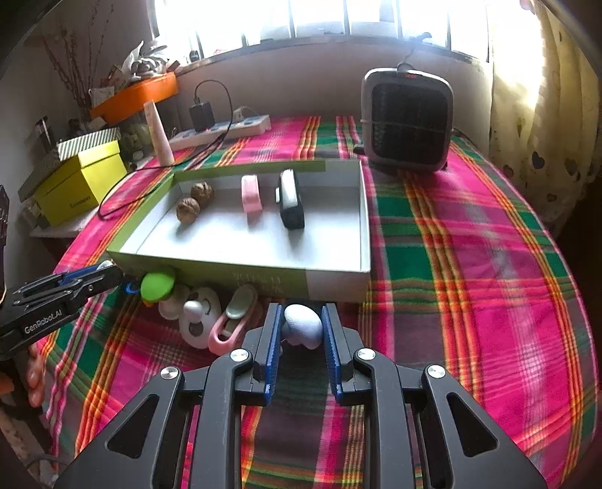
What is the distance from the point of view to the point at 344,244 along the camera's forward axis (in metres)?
0.193

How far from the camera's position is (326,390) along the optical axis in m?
0.119

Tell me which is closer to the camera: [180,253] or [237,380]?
[237,380]

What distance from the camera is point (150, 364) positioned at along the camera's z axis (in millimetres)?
134

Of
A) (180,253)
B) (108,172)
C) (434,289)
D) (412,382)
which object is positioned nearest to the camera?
(412,382)

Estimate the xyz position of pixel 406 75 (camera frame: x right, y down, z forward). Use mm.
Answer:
(124, -204, 188)

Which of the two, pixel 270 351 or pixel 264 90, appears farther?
pixel 264 90

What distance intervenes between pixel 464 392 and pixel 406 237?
159 mm

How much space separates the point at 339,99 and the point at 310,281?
0.554 meters

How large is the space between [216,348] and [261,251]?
0.096 m

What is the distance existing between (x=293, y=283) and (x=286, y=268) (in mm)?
15

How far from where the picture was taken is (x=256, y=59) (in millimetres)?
451

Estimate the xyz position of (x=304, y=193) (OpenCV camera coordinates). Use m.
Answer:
(0.005, -0.064, 0.248)

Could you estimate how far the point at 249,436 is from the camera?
0.331 ft

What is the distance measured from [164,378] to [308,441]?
0.088m

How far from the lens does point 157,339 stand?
0.149 metres

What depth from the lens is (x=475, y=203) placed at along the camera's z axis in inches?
8.58

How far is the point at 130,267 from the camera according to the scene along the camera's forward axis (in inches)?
7.13

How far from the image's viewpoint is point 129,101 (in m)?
0.376

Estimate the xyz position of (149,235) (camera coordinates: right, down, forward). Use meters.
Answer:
(-0.180, -0.020, 0.236)

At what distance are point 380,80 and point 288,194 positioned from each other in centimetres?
18.0

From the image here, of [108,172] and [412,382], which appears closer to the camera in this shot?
[412,382]

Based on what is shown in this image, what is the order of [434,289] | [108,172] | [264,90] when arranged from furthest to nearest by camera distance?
[264,90]
[108,172]
[434,289]
